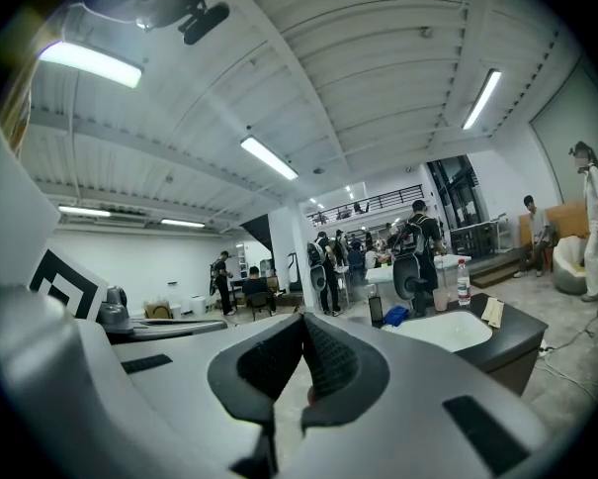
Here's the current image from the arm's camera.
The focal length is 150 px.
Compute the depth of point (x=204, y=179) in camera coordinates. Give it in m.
2.55 m

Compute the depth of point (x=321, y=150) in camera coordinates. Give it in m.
2.43 m

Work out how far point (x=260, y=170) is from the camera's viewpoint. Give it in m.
2.74 m

